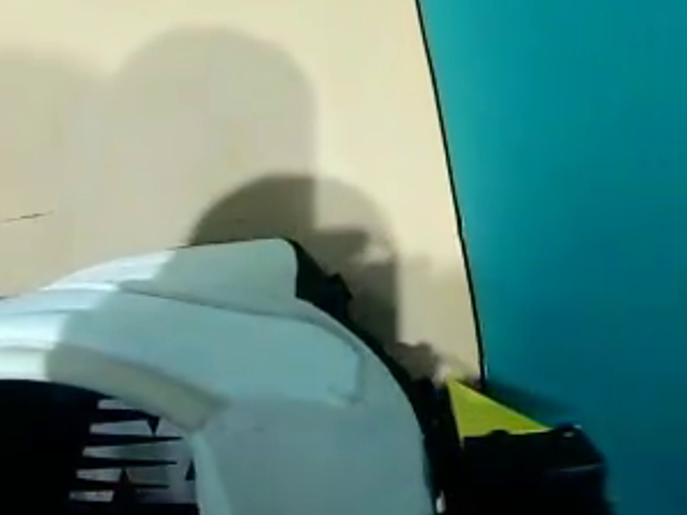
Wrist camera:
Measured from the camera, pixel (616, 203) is 9.5 centimeters away.
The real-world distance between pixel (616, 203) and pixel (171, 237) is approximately 13.7 centimeters.
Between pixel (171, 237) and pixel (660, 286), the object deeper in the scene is pixel (171, 237).
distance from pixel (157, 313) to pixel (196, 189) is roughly 9.3 centimeters
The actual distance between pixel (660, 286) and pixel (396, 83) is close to 12.3 centimeters.
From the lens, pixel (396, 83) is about 17.4 centimeters away.
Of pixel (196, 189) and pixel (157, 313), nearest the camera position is pixel (157, 313).
